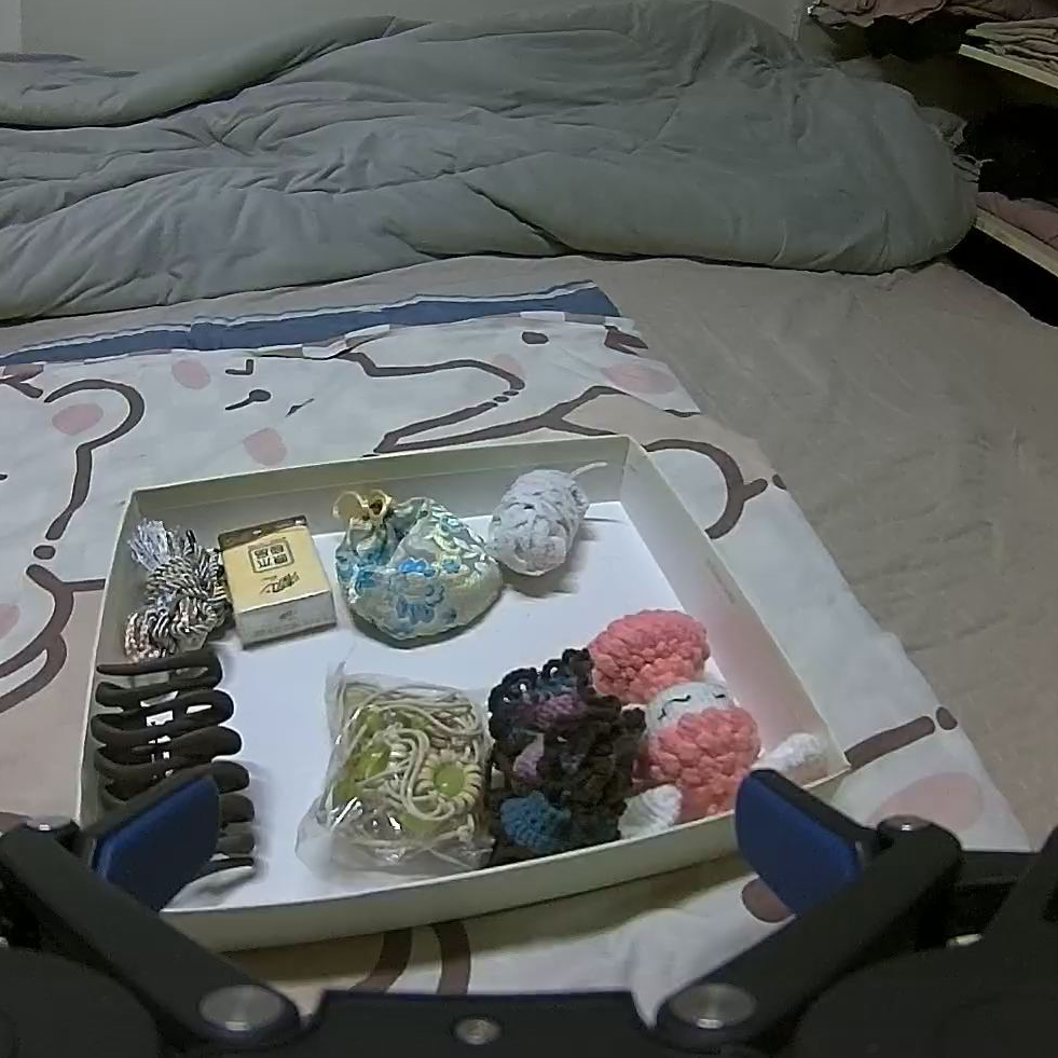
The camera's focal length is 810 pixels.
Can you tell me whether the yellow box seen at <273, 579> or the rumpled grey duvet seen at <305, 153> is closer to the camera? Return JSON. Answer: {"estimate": "yellow box"}
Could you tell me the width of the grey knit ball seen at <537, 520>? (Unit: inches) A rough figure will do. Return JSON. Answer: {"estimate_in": 2}
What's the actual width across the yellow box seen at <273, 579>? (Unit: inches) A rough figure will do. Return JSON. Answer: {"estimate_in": 2}
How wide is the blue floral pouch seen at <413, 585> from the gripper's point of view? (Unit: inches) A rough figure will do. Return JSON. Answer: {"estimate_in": 4}
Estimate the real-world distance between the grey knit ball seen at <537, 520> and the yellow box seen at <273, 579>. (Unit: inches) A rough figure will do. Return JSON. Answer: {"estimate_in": 6}
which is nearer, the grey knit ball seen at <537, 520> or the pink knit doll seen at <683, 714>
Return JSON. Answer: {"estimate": "pink knit doll"}
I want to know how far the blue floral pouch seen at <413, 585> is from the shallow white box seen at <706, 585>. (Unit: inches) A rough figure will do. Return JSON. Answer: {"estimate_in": 6}
